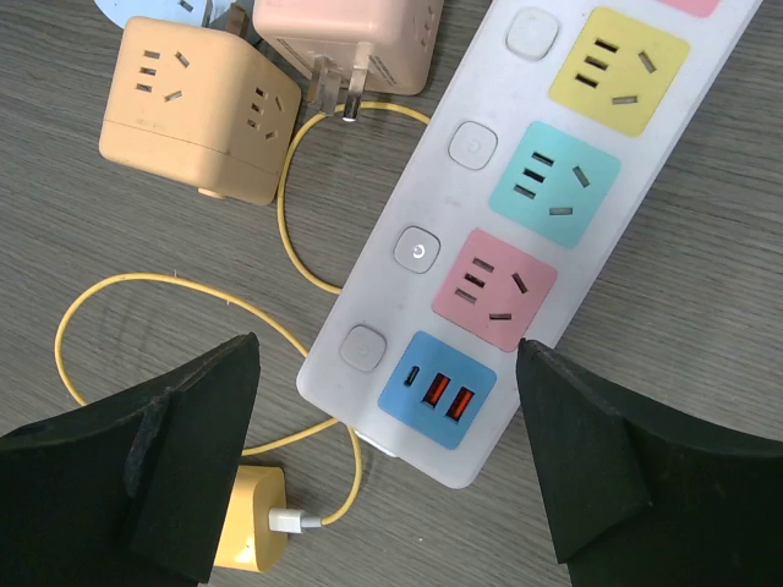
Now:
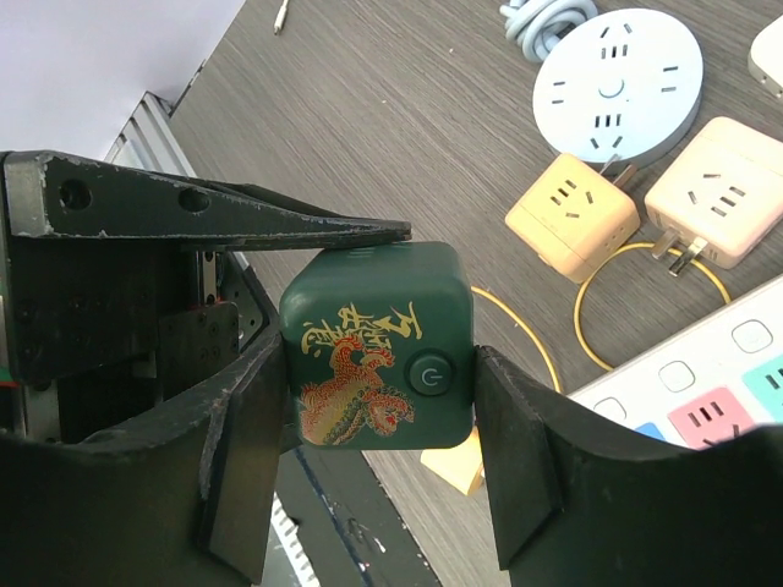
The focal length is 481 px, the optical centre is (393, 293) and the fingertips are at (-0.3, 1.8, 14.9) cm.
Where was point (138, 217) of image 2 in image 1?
out of view
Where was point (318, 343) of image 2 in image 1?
out of view
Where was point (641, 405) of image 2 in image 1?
[397, 314]
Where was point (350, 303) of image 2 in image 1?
out of view
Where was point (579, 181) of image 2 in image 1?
[160, 45]
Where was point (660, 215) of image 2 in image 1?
[289, 44]
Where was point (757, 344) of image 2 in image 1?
[483, 151]
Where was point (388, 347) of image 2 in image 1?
out of view
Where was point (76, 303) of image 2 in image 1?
out of view
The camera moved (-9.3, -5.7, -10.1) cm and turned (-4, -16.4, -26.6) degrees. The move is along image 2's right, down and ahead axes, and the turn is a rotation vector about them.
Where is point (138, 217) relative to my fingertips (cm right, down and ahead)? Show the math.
In image 1: out of view, so can't triangulate
Depth ≈ 13.6 cm
Right of the camera = (x - centre x) × depth / focal length = (138 - 393) × 13.6 / 481 = -7.2 cm
Down from the camera = (y - centre y) × depth / focal length = (217 - 293) × 13.6 / 481 = -2.1 cm
From the fingertips = (right, down, depth) - fingertips = (-7.2, -2.1, 13.6) - (-0.3, 1.8, 14.9) = (-6.9, -3.9, -1.3) cm
Would closing now pinch that exact spot? no
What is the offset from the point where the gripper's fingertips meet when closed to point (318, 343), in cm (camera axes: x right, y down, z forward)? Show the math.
In image 1: out of view, so can't triangulate
Depth ≈ 14.0 cm
Right of the camera = (x - centre x) × depth / focal length = (318 - 393) × 14.0 / 481 = -2.2 cm
Down from the camera = (y - centre y) × depth / focal length = (343 - 293) × 14.0 / 481 = 1.5 cm
From the fingertips = (right, down, depth) - fingertips = (-2.2, 1.5, 14.0) - (-0.3, 1.8, 14.9) = (-1.9, -0.3, -0.9) cm
Would closing now pinch that exact spot? yes
